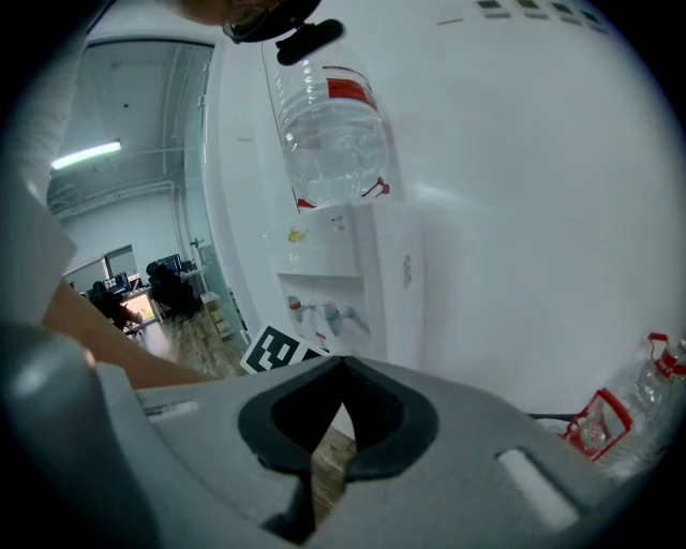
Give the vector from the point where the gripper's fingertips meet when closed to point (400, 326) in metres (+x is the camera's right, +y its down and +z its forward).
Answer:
(0.114, 0.046, 0.183)

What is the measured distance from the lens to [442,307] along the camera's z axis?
0.437 m

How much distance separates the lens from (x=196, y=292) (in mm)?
2697

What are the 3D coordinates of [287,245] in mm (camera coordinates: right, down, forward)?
(-112, -58, 308)

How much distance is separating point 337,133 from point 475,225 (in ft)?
1.239

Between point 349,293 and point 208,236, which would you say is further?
point 208,236

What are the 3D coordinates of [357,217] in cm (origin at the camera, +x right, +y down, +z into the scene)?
(1.7, -7.3, 19.8)

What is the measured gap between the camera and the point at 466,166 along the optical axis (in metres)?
0.296

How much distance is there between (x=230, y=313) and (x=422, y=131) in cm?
129.8

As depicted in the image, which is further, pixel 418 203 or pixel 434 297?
pixel 434 297

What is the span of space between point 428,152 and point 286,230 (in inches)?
15.98

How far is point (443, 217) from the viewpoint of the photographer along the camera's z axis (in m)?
0.372

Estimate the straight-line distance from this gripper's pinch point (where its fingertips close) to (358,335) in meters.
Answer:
0.215

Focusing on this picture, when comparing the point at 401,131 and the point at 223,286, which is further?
the point at 223,286

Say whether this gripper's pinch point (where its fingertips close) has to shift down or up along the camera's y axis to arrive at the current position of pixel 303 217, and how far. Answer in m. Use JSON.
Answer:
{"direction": "up", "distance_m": 0.149}

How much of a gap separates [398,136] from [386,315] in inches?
18.70

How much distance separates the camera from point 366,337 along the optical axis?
0.967 feet

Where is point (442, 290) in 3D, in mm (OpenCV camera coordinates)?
(284, 45, 426)

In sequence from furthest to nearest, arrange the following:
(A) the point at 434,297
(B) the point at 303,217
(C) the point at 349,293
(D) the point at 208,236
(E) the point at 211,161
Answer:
(D) the point at 208,236 → (E) the point at 211,161 → (A) the point at 434,297 → (C) the point at 349,293 → (B) the point at 303,217

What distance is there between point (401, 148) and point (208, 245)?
101.5 cm

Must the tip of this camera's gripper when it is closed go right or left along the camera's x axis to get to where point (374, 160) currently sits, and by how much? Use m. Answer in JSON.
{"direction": "right", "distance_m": 0.067}

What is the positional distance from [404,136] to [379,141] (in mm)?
164

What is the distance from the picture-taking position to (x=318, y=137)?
0.246m

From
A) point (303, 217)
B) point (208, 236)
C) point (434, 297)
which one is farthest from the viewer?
point (208, 236)

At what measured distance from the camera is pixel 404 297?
0.297 metres

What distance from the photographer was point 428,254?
422mm

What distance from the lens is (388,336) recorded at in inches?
9.76
